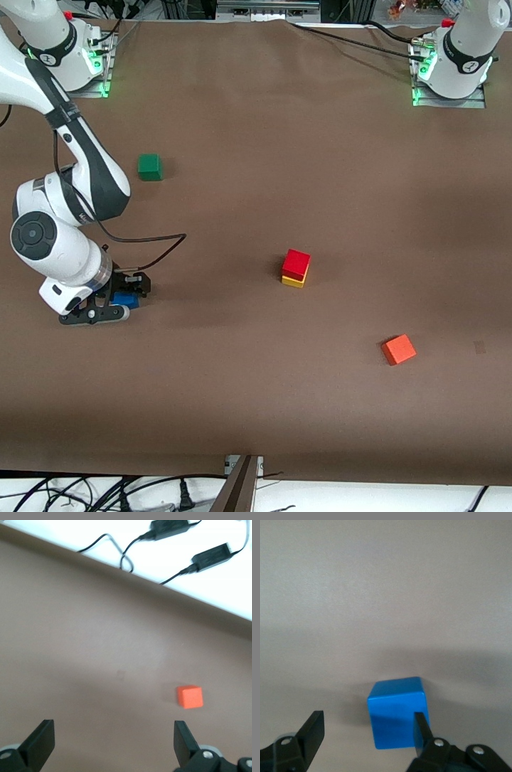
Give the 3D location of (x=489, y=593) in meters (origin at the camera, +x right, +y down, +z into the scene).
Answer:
(0.101, -0.051, 0.200)

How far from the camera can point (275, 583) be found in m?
0.22

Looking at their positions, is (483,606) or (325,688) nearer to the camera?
(483,606)

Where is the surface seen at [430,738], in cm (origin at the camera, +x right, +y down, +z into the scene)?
(2.6, 5.3, 11.7)

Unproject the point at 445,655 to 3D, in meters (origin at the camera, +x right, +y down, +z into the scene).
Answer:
(0.061, 0.010, 0.210)

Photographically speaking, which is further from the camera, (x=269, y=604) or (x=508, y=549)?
(x=269, y=604)

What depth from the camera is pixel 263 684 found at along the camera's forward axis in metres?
0.23

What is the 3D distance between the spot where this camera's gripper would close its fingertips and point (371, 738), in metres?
0.08

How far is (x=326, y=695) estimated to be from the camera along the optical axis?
22.6 cm

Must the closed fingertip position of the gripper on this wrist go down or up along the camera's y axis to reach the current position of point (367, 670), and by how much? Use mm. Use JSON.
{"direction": "up", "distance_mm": 34}

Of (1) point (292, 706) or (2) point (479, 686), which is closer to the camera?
(2) point (479, 686)

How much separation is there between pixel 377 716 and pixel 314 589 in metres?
0.14

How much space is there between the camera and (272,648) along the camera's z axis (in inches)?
8.90

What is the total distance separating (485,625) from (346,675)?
153mm

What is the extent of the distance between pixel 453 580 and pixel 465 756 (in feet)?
0.52

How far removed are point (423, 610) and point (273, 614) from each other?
0.16 m

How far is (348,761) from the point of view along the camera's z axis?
232 mm

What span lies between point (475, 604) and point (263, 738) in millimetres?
283

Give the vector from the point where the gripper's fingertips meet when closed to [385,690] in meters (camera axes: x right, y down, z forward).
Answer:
(0.012, -0.021, 0.016)

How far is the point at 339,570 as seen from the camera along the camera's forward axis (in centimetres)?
21.1

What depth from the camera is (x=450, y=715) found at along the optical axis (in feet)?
0.71

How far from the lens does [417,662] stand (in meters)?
0.21

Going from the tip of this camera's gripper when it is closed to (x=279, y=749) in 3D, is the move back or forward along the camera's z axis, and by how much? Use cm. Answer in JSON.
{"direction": "back", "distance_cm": 5.9}

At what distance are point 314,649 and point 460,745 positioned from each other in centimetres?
18.9

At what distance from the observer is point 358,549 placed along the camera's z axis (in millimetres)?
207
